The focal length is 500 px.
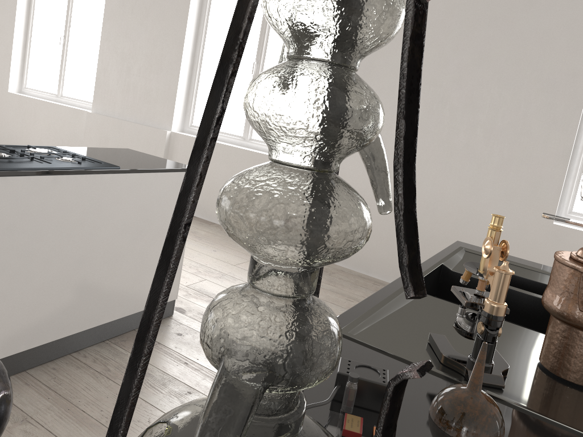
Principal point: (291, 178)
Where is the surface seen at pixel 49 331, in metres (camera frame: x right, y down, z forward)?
(-1.07, 0.68, 2.23)

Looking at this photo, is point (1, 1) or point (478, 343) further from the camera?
point (1, 1)

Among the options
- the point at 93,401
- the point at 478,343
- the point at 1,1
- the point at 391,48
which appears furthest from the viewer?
the point at 1,1

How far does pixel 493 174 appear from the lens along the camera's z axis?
3890 mm

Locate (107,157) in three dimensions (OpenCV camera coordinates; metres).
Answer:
(-0.97, -0.11, 2.64)

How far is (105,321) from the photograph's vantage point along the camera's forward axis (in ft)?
8.20

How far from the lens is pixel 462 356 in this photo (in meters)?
0.97

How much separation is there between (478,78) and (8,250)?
3.40 m

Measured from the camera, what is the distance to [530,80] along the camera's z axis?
3.74 m

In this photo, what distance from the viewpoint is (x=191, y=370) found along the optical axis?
2.41 metres

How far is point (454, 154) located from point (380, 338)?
325 cm

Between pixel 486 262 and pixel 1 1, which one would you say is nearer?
pixel 486 262

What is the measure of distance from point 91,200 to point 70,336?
2.14ft

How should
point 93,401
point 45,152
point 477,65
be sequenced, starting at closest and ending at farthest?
point 93,401 → point 45,152 → point 477,65

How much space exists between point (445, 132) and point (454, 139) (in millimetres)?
85

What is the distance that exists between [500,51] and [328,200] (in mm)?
3993

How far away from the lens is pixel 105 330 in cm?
252

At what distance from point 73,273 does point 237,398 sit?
2.22 meters

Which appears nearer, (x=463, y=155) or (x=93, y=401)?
(x=93, y=401)

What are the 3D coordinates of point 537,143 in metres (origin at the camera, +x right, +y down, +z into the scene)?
(1.82, -0.26, 3.73)

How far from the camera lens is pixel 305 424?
39cm

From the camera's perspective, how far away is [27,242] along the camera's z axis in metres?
2.04

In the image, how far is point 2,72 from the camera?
7112mm
